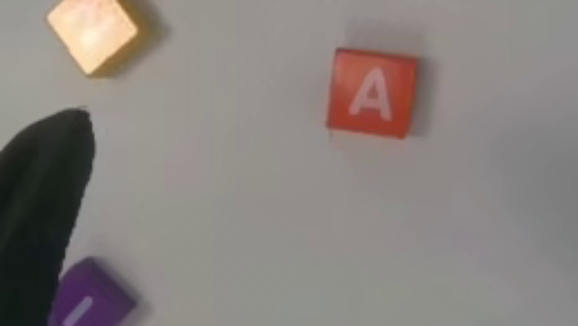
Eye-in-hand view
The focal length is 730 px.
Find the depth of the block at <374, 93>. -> 26.6 centimetres.
